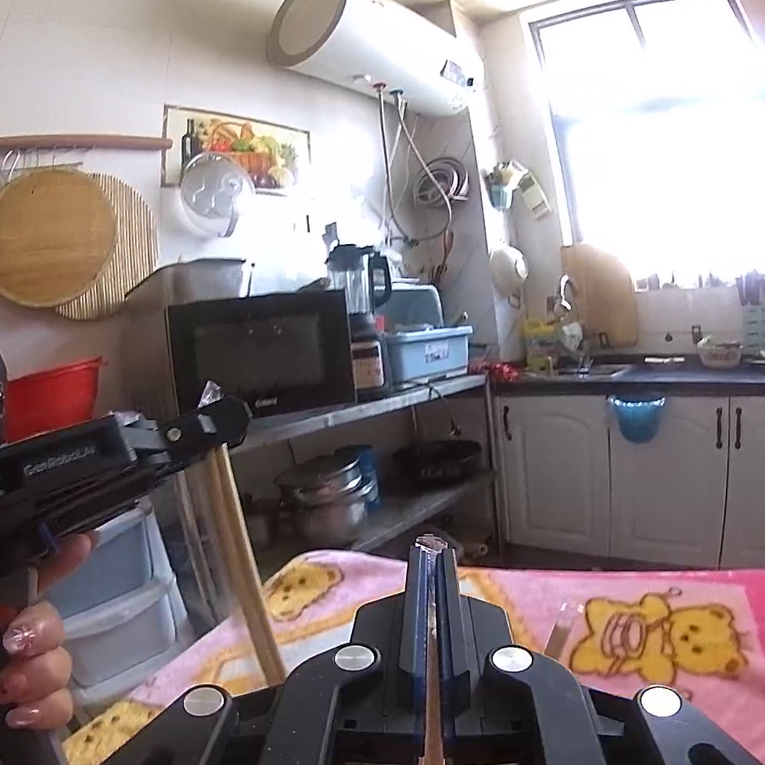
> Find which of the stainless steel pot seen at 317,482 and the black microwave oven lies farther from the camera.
Probably the stainless steel pot.
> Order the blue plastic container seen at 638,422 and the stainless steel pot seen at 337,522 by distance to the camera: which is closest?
That would be the stainless steel pot.
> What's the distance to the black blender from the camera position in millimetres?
Its depth is about 1279 millimeters.
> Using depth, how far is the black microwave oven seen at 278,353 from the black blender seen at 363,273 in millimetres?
461 millimeters or so.
